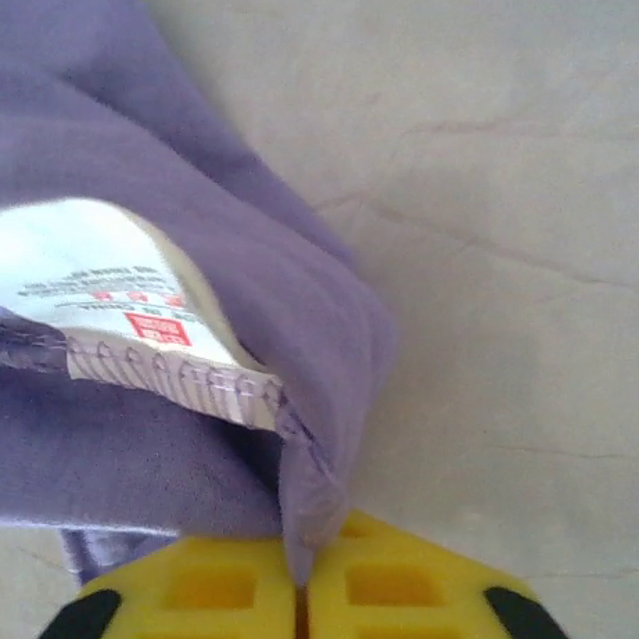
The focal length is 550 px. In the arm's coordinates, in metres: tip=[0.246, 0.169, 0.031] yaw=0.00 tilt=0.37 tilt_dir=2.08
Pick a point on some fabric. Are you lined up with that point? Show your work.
Fabric: pixel (10, 99)
Where the gripper would land: (318, 482)
Offset right in the image: about -0.055 m
Offset up in the image: about 0.077 m
Image right, in the arm's axes = (cos(yaw), sin(yaw)) = (cos(0.00), sin(0.00)) = (1.000, 0.000)
Image up, in the arm's axes = (-sin(yaw), cos(yaw)) = (0.000, 1.000)
Move = offset right * image right + offset up * image up = -0.055 * (1.000, 0.000) + 0.077 * (0.000, 1.000) = (-0.055, 0.077) m
New position = tip + move = (0.246, 0.169) + (-0.055, 0.077) = (0.191, 0.246) m
Distance to move = sqrt((-0.055)^2 + 0.077^2) = 0.095 m
Lined up (within 0.02 m)? 0.095 >= 0.02, so no
